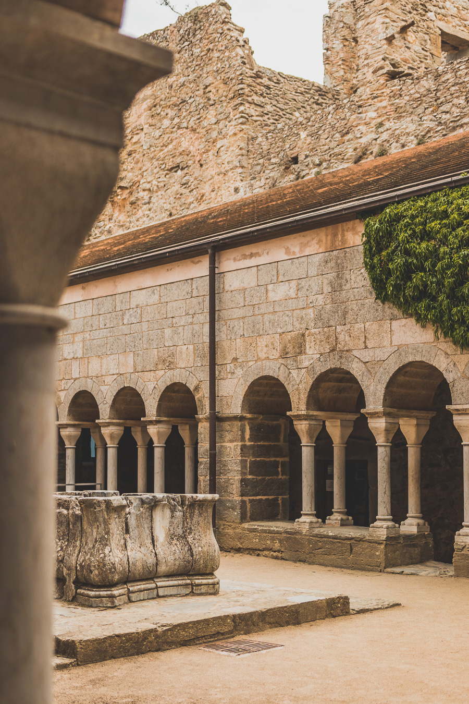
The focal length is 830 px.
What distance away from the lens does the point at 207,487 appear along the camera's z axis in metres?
10.7

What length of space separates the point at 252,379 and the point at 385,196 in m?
2.81

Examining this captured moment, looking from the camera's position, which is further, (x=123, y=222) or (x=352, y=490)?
(x=123, y=222)

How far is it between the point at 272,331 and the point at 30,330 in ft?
27.5

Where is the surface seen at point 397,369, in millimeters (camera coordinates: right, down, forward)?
(1742, 187, 8875)

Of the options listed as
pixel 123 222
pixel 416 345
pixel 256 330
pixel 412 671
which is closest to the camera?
pixel 412 671

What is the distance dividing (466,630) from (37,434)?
478cm

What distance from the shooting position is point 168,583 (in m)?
6.27

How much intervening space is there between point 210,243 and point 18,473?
9115 mm

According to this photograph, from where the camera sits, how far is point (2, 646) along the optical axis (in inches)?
69.1

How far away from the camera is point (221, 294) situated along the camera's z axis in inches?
426

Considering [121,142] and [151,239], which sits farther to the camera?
[151,239]

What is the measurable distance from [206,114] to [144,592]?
1037 cm

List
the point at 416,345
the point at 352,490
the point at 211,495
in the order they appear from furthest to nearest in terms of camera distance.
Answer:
the point at 352,490 > the point at 416,345 > the point at 211,495

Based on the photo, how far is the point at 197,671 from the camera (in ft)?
15.1

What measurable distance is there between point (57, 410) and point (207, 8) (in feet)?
25.1

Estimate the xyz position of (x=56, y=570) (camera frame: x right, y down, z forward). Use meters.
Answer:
(-1.35, 1.66, 6.28)

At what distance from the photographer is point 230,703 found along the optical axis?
4043mm

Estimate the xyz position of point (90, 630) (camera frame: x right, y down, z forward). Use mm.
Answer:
(-864, 1671, 4977)

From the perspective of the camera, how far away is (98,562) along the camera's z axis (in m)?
5.89

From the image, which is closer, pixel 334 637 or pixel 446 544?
pixel 334 637

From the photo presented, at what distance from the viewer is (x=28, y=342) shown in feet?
6.09

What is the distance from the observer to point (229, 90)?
558 inches
